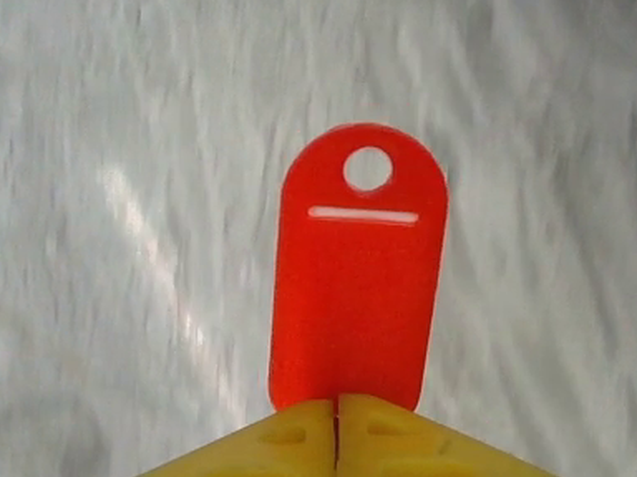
Which one's nearer, the red key @ <357, 285> or the point at <189, 323>?

The red key @ <357, 285>.

Is the point at <272, 166> more distant from the camera than 11 cm?

Yes.

Distance from the point at <272, 166> to the point at <115, 125>?

4.6 cm.

How far is the point at <319, 191> from the red key @ <357, 285>?

1.4 cm.

Which one's nearer, the point at <234, 136> or the point at <311, 282>?

The point at <311, 282>.

